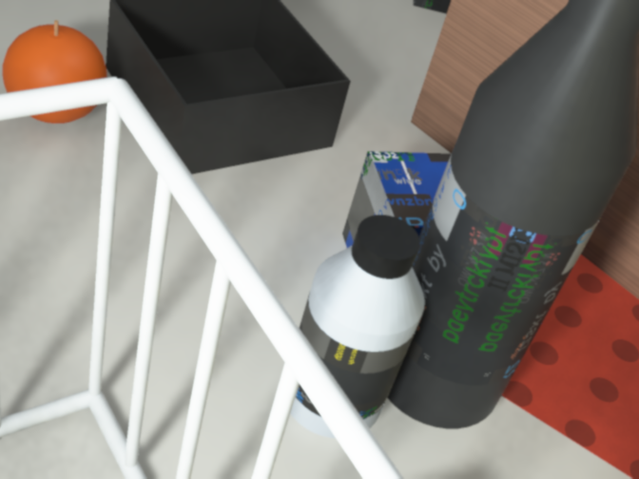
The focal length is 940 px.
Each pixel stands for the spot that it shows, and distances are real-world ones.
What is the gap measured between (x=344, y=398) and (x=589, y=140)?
0.601 ft

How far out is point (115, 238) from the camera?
0.57 meters

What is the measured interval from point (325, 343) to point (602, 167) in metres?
0.15

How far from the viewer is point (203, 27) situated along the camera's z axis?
710 millimetres

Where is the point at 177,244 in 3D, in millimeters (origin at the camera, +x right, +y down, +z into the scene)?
(-87, 3, 579)

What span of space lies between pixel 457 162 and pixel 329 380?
189mm

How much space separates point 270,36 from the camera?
72.1 centimetres

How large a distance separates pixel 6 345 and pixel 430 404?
0.745 feet

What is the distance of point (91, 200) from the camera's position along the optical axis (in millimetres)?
591

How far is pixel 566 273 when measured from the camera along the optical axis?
0.45 meters

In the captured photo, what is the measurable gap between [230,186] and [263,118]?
5.1cm

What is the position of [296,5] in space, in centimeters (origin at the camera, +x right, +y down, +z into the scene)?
(-2.0, -20.3, 81.6)

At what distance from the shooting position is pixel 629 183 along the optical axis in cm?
60.2

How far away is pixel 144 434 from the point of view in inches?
18.80

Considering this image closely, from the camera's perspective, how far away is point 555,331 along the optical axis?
0.59 meters

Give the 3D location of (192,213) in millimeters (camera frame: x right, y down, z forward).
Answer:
(-42, -9, 309)

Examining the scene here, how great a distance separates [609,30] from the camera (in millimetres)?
371
